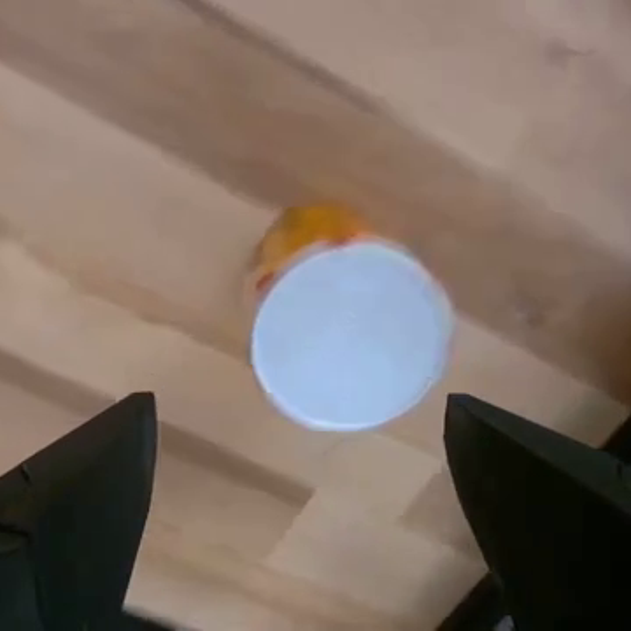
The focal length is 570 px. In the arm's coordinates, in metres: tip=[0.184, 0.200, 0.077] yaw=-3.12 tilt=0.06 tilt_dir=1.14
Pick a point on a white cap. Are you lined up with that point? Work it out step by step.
White cap: pixel (353, 325)
Spot straight below the gripper: (303, 358)
Error right in the picture ~ 0.011 m
Error up in the picture ~ 0.007 m
Picture right, in the arm's axes = (cos(yaw), sin(yaw)) = (cos(-3.12), sin(-3.12)) = (-1.000, -0.022)
Picture up, in the arm's axes = (-sin(yaw), cos(yaw)) = (0.022, -1.000)
Move = error right * picture right + error up * picture up = 0.011 * (-1.000, -0.022) + 0.007 * (0.022, -1.000) = (-0.011, -0.007) m
Target = tip + move = (0.184, 0.200) + (-0.011, -0.007) = (0.173, 0.193) m
Length of the move = sqrt((-0.011)**2 + (-0.007)**2) = 0.013 m
Lined up (within 0.02 m)? 0.013 < 0.02, so yes
